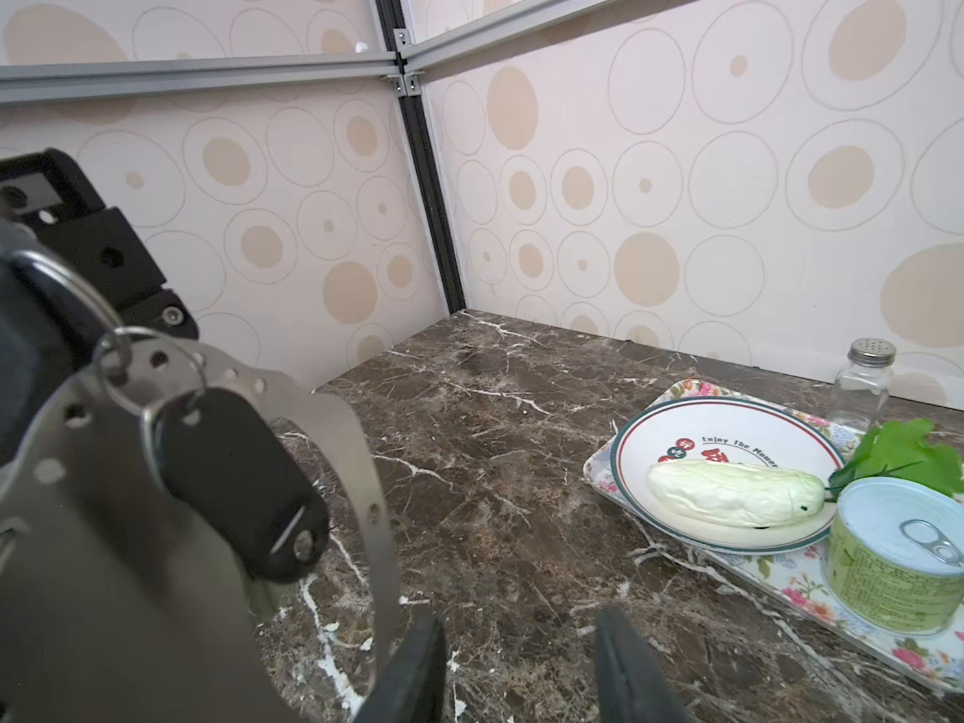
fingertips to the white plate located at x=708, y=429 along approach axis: 34cm
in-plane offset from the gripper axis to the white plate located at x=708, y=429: 20cm right / 16cm down
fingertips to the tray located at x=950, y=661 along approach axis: 11cm
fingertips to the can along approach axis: 14cm
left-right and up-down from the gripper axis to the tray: 26cm right / 17cm down
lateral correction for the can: 24cm right
